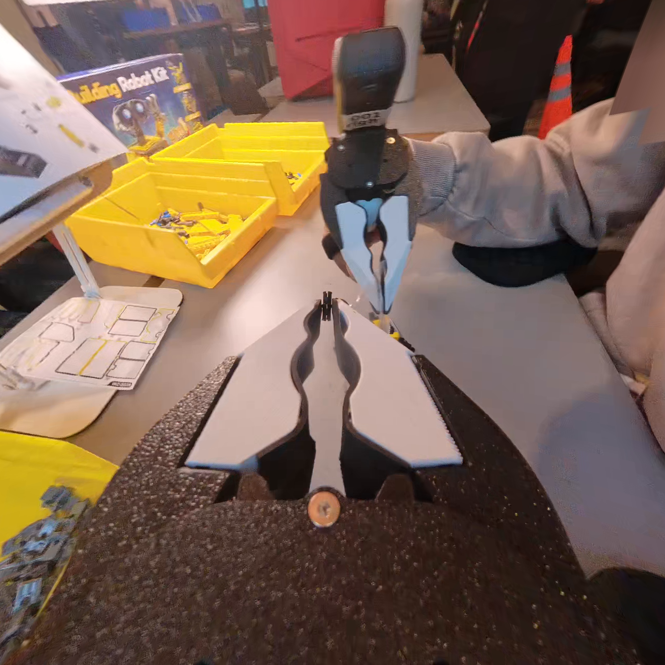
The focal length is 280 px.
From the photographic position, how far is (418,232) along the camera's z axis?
46.8 centimetres

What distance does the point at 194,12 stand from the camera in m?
0.576

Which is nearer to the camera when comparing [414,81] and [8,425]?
[8,425]

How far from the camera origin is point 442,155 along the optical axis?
306 mm

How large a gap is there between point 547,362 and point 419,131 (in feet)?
1.945

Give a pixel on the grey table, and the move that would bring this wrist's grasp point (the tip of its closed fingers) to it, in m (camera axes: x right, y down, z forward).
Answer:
[504,360], offset (0.182, 0.044, 0.144)

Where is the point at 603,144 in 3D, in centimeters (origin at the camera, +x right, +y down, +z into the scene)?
(28.5, -19.8, 29.3)

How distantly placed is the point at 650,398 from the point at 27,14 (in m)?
0.902

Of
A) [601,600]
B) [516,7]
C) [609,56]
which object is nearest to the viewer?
[601,600]

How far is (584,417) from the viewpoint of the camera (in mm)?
251

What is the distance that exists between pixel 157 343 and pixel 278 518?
373mm

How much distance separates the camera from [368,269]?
241 mm

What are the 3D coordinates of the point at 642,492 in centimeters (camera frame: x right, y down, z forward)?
(23.5, 12.1, 21.1)

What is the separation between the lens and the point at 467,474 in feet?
0.204

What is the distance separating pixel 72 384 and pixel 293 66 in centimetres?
102.5

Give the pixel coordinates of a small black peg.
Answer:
(326, 306)

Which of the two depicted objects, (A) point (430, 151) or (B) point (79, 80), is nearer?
(A) point (430, 151)

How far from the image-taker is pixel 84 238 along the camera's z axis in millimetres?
432

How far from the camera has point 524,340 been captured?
12.22 inches
